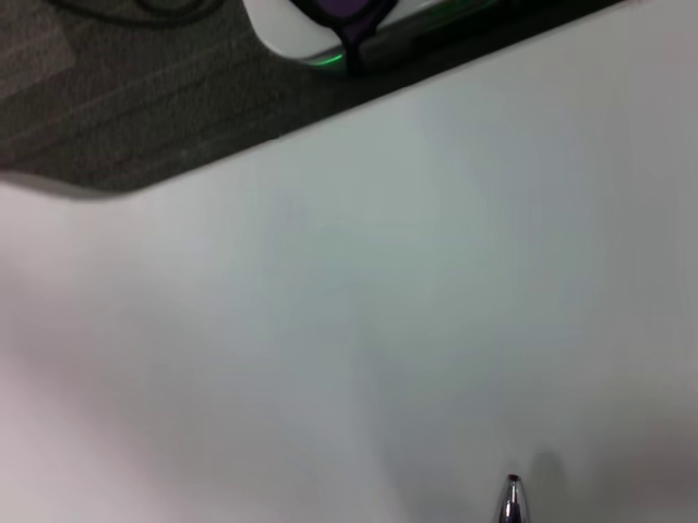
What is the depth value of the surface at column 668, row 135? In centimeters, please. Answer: 16.2 cm.
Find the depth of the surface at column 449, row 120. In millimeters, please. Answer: Depth: 171 mm.
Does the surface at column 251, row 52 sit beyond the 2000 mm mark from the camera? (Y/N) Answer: N
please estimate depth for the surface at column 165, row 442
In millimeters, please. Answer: Looks like 210 mm.
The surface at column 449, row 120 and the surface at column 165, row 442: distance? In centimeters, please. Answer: My estimate is 13.1 cm.
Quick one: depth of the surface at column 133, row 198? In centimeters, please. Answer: Close to 19.2 cm.
